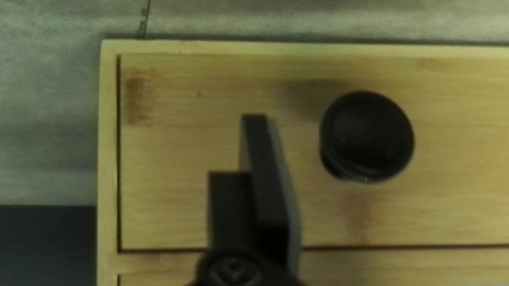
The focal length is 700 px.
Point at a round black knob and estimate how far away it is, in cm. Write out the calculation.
Position in the image: (366, 127)
Endpoints: (320, 137), (413, 137)
Apparent size = 413 - 320 = 93 px
Actual size ~ 3.0 cm
Distance = focal length * actual size / apparent size = 700 * 3.0 / 93 = 22.6 cm
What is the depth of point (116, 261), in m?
0.224
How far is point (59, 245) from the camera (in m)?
0.508
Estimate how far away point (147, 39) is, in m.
0.260
